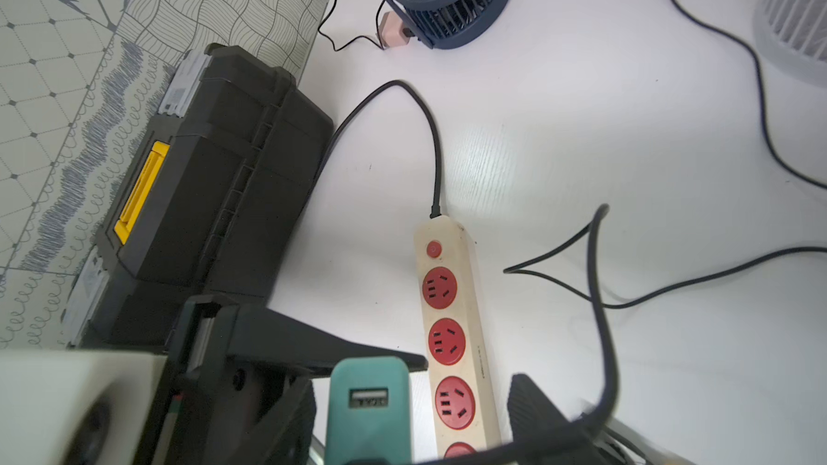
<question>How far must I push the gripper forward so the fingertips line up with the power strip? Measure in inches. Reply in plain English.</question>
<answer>In the pointing direction, the distance still to close between the jaws and the power strip is 3.7 inches.</answer>
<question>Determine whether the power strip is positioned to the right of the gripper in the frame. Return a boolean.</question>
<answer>True</answer>
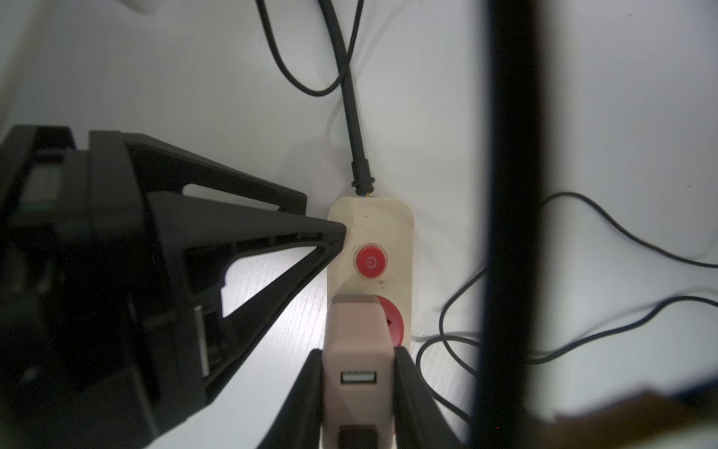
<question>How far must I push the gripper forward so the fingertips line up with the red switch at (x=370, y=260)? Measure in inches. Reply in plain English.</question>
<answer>In the pointing direction, the distance still to close between the jaws and the red switch at (x=370, y=260) is 2.0 inches.</answer>
